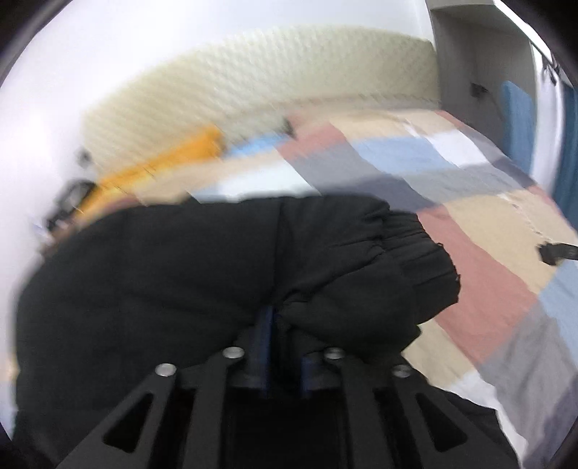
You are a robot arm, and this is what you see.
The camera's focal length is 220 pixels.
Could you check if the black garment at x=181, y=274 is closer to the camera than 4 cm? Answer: no
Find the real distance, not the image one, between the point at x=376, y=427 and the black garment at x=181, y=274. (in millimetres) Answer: 79 mm
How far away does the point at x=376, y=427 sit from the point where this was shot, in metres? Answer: 0.035 m
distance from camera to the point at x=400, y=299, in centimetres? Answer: 7.5 cm
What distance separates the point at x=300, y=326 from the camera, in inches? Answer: 2.9 in
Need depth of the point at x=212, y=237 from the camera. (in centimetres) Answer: 8.7 cm
